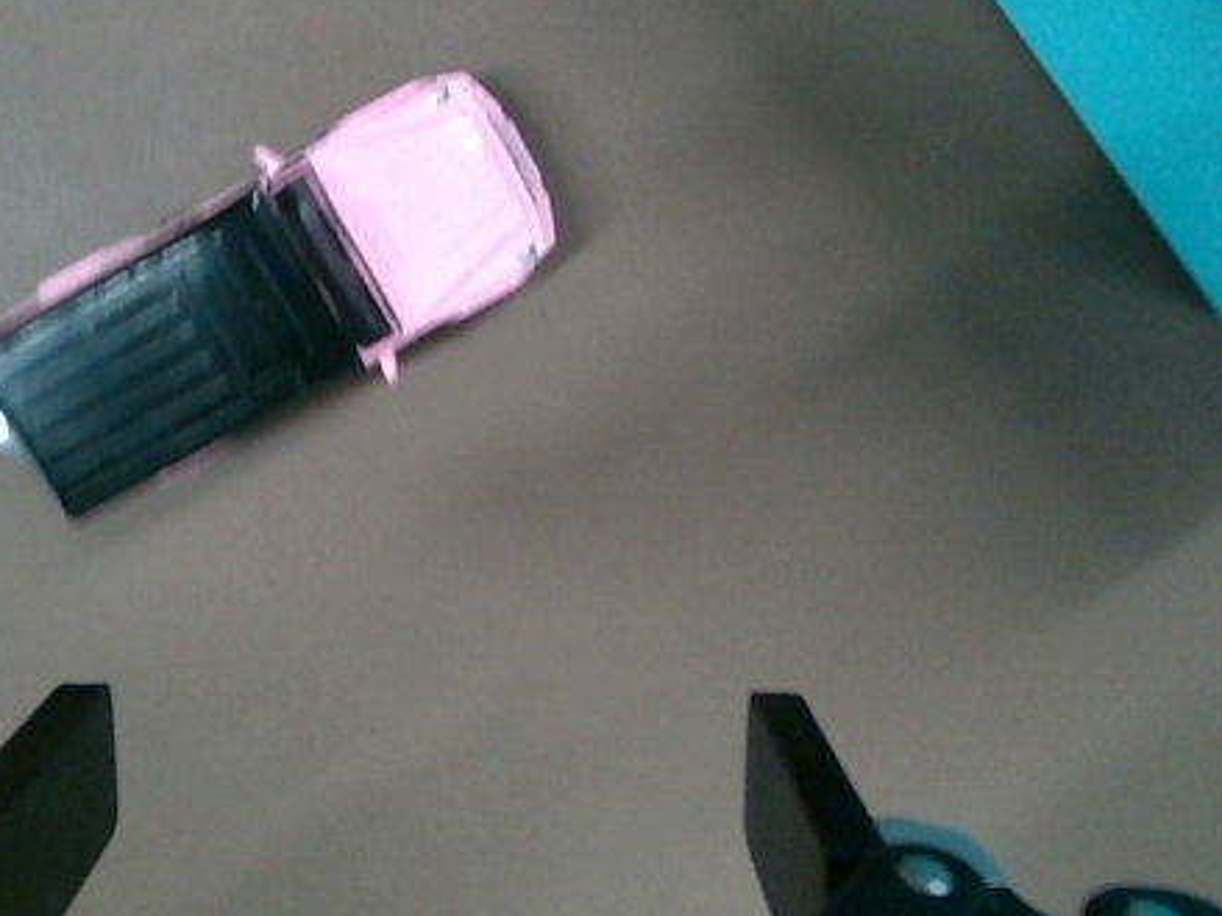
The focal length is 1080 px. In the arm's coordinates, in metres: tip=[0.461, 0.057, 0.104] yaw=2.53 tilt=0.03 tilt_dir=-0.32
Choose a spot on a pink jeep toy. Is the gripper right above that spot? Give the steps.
Pink jeep toy: pixel (274, 299)
Going straight down, the gripper lands at: (472, 521)
Error right in the picture: about -0.040 m
Error up in the picture: about 0.056 m
Picture right, in the arm's axes = (cos(yaw), sin(yaw)) = (cos(2.53), sin(2.53)) = (-0.819, 0.574)
Picture up, in the arm's axes = (-sin(yaw), cos(yaw)) = (-0.574, -0.819)
Move = error right * picture right + error up * picture up = -0.040 * (-0.819, 0.574) + 0.056 * (-0.574, -0.819) = (0.001, -0.069) m
Target = tip + move = (0.461, 0.057) + (0.001, -0.069) = (0.462, -0.012) m
Length of the move = sqrt(0.001^2 + (-0.069)^2) = 0.069 m
Lined up (within 0.02 m)? 0.069 >= 0.02, so no
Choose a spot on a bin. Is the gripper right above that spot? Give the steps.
Bin: pixel (1173, 68)
Going straight down, the gripper lands at: (472, 521)
Error right in the picture: about 0.131 m
Error up in the picture: about 0.099 m
Picture right, in the arm's axes = (cos(yaw), sin(yaw)) = (cos(2.53), sin(2.53)) = (-0.819, 0.574)
Picture up, in the arm's axes = (-sin(yaw), cos(yaw)) = (-0.574, -0.819)
Move = error right * picture right + error up * picture up = 0.131 * (-0.819, 0.574) + 0.099 * (-0.574, -0.819) = (-0.164, -0.006) m
Target = tip + move = (0.461, 0.057) + (-0.164, -0.006) = (0.297, 0.051) m
Length of the move = sqrt((-0.164)^2 + (-0.006)^2) = 0.164 m
Lined up (within 0.02 m)? 0.164 >= 0.02, so no
